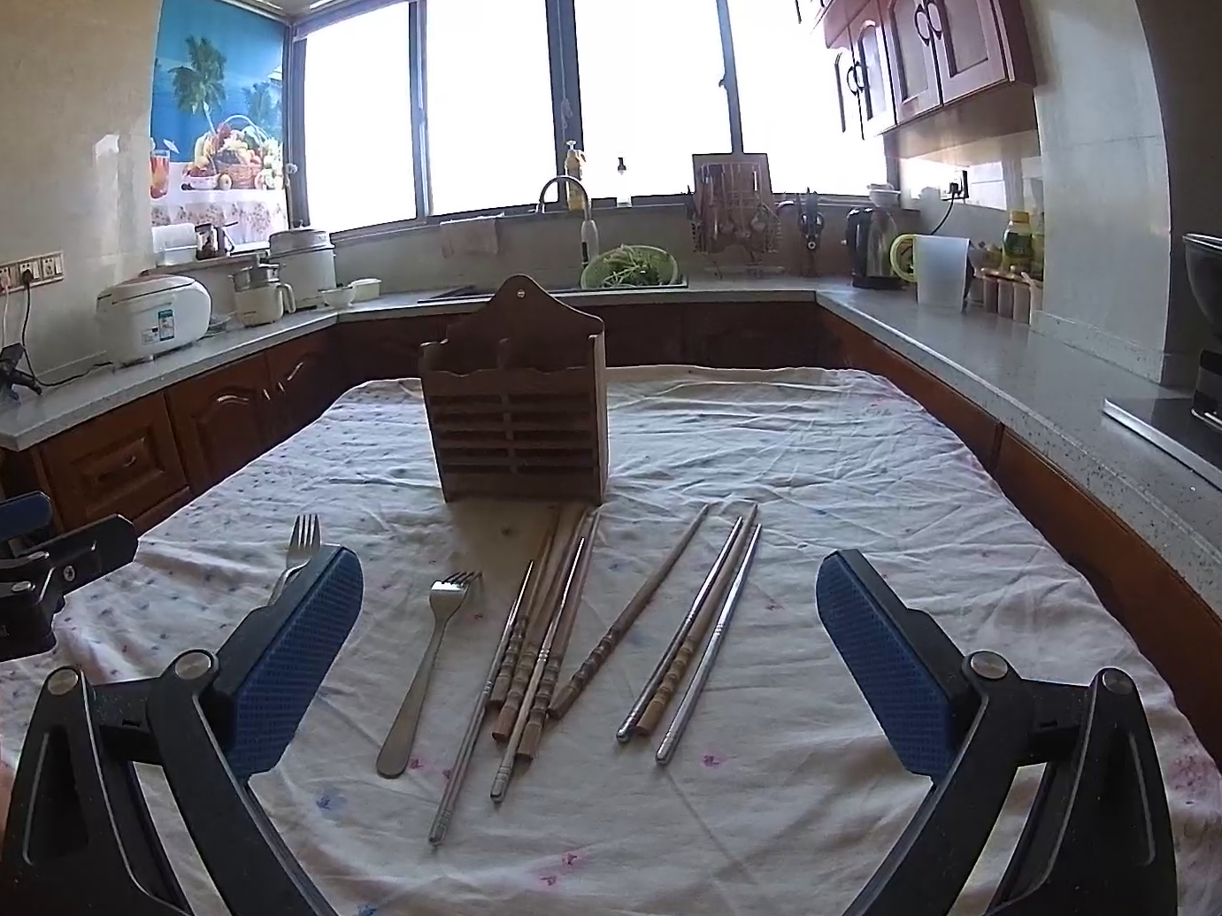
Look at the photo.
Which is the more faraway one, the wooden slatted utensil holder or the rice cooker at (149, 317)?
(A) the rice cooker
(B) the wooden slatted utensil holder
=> A
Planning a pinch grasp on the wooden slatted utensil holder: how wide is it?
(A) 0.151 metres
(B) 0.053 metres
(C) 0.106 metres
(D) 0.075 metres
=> A
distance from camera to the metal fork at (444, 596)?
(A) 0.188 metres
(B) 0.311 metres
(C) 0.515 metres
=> B
